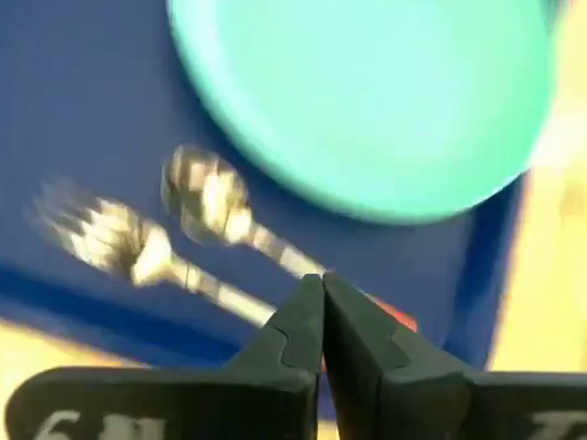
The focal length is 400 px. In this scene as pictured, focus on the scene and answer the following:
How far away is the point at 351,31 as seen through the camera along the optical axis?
237 millimetres

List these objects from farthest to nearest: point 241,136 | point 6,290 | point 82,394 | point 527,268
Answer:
1. point 527,268
2. point 241,136
3. point 6,290
4. point 82,394

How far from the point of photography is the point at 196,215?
20.4 centimetres

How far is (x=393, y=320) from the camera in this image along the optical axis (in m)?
0.076

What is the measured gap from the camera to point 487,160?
0.239m

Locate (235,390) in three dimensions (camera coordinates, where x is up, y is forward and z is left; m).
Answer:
(-0.015, 0.035, 0.005)

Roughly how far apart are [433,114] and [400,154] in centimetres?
3.7

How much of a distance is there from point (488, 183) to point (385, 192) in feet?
0.213

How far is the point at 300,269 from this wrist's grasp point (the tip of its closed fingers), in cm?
11.0

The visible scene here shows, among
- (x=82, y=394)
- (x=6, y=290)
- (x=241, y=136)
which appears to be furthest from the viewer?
(x=241, y=136)

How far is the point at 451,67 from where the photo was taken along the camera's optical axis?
254 millimetres

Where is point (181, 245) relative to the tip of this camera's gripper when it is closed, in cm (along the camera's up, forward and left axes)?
(0.7, 9.1, 6.4)

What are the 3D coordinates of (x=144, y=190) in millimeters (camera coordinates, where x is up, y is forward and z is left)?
(15, 198, 75)

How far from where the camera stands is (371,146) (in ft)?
0.749

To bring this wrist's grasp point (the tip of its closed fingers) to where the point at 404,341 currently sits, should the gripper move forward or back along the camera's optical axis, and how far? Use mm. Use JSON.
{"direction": "back", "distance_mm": 42}

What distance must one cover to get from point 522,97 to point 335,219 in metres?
0.143

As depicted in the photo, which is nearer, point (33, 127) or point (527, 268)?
point (33, 127)

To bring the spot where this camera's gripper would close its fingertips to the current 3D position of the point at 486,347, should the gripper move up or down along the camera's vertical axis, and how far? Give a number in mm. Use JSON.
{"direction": "down", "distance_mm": 55}

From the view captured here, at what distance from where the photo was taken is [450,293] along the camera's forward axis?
0.249 m

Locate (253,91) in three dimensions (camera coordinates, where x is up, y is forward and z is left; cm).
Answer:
(6.9, 21.1, 2.1)

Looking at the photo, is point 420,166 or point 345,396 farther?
point 420,166

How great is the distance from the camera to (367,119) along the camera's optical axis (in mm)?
231

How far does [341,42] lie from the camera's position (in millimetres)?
234

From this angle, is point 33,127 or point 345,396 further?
point 33,127

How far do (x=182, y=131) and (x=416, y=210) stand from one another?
0.437 feet

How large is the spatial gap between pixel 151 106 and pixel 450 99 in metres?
0.179

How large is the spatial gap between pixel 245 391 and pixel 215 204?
179 millimetres
